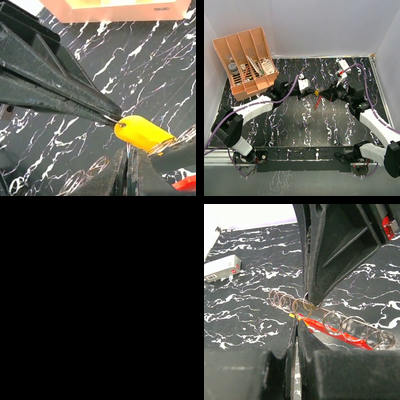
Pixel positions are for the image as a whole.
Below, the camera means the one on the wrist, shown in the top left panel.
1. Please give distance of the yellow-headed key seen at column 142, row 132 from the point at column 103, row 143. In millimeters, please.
268 mm.
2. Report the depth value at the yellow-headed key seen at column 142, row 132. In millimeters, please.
160 mm.
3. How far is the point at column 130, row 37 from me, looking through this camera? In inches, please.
19.9 in.
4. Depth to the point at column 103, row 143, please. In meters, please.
0.422 m.
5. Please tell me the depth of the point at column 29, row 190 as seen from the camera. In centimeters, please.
46.9 cm.
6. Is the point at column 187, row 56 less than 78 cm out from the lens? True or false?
True.
